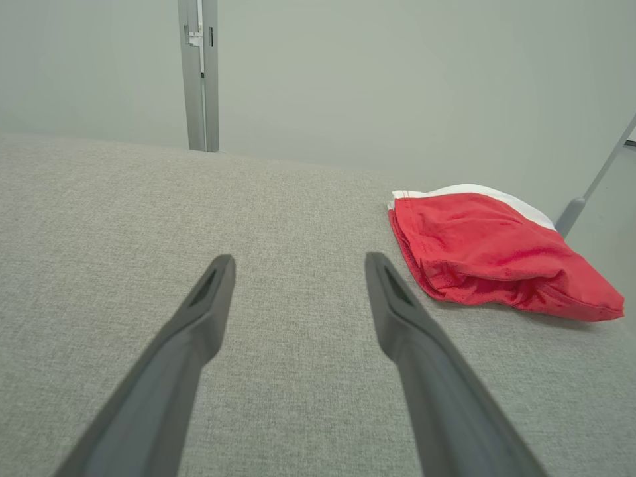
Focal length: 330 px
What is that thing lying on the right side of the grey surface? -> It is a folded piece of red fabric with a white edge.
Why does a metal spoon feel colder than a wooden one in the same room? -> Metal conducts heat away from your hand faster than wood does.
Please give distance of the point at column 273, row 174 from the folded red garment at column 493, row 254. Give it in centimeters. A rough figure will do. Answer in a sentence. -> It's about 26 cm.
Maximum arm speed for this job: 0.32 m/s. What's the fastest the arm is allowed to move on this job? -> The arm may move at up to 0.32 m/s.
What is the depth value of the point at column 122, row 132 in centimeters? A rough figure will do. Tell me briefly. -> Looks like 74 cm.
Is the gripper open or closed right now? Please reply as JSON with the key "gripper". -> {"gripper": "open"}
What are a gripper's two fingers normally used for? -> grasping and holding objects
